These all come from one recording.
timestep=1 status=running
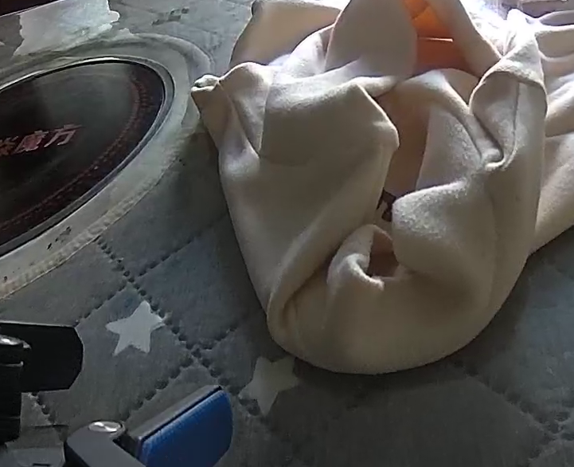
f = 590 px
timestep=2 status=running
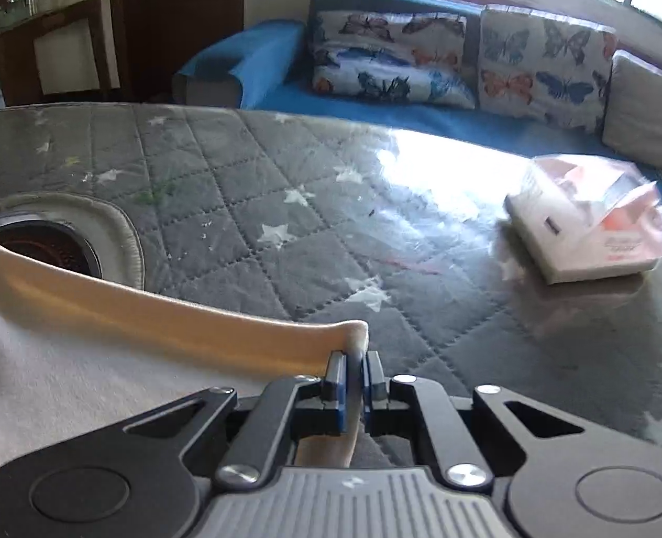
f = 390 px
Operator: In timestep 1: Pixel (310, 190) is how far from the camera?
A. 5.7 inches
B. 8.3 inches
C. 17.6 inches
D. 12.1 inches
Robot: B. 8.3 inches
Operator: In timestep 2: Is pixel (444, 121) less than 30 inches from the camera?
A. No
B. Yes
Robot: A. No
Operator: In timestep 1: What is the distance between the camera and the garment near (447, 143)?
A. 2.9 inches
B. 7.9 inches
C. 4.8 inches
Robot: B. 7.9 inches
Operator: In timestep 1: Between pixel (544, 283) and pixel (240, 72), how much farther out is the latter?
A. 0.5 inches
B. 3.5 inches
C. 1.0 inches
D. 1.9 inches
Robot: B. 3.5 inches
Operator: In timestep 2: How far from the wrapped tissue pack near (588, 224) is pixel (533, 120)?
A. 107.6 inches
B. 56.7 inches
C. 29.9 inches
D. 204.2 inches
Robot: B. 56.7 inches
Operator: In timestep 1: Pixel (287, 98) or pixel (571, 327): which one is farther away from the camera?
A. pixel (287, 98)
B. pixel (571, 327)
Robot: A. pixel (287, 98)
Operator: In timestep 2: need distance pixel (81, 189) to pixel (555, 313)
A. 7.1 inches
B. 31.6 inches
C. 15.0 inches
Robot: C. 15.0 inches
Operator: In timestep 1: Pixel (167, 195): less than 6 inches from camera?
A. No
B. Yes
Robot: A. No
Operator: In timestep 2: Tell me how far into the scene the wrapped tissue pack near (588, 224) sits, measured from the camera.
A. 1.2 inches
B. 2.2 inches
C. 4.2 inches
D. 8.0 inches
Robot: D. 8.0 inches
